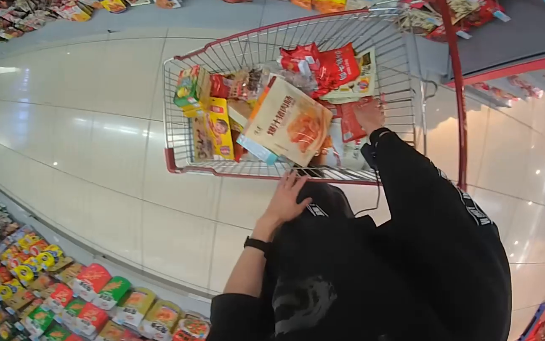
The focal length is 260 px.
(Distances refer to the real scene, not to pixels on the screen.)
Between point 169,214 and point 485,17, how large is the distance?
2.313 meters

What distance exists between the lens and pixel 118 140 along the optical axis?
5.852 feet

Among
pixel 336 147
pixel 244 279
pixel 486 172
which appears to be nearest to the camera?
pixel 244 279

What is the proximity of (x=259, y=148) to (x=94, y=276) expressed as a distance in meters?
1.886

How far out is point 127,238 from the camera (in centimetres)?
190.1

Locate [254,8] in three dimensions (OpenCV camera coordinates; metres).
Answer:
(-0.102, -0.963, 1.311)

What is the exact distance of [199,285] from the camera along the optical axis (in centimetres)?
185.8

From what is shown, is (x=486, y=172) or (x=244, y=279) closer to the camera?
(x=244, y=279)

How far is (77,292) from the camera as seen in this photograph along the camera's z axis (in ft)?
4.848

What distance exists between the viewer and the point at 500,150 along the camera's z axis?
1.248 m

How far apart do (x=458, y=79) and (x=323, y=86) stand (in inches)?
19.36

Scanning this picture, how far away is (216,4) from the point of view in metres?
1.344

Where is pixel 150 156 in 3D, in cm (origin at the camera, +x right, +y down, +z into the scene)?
(-88.3, -10.1, 172.3)

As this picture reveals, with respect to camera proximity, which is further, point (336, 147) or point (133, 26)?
point (133, 26)

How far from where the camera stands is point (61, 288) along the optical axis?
1456 millimetres

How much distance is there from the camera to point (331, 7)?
1.144 metres

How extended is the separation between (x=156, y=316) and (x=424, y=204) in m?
1.948

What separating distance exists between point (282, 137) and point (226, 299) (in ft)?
1.828

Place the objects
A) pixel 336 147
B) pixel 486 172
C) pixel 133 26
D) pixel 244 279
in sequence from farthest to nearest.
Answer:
pixel 133 26 → pixel 486 172 → pixel 336 147 → pixel 244 279

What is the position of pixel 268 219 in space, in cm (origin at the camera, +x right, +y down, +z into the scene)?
(-0.9, 11.3, 58.7)

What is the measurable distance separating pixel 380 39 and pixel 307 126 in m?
0.393

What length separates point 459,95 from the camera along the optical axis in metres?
0.497
